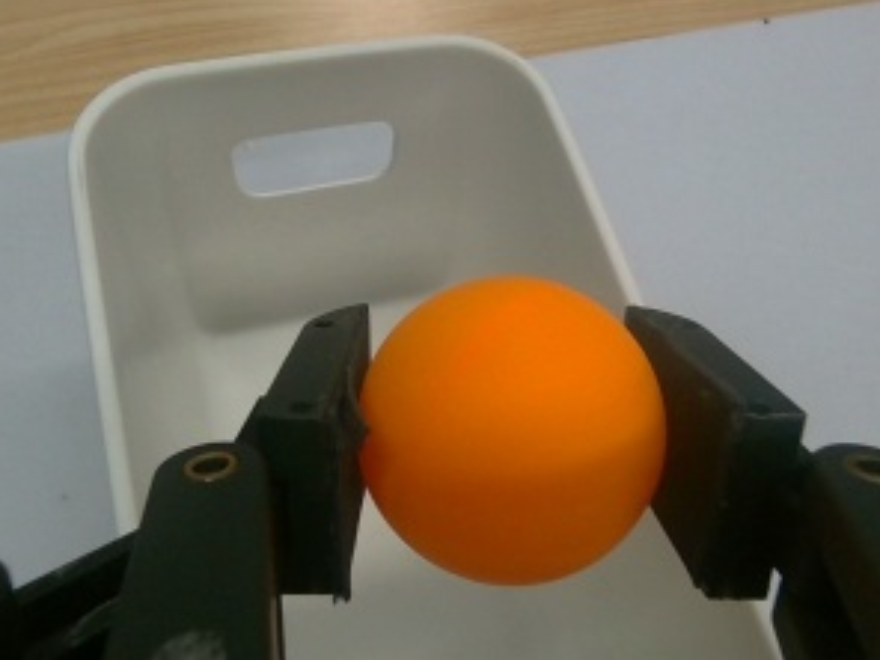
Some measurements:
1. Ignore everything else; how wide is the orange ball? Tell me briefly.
Something like 1.6 inches.
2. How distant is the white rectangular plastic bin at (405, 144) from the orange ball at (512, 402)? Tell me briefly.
4.2 inches
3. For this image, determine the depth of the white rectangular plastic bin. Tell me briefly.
6.6 inches, roughly.
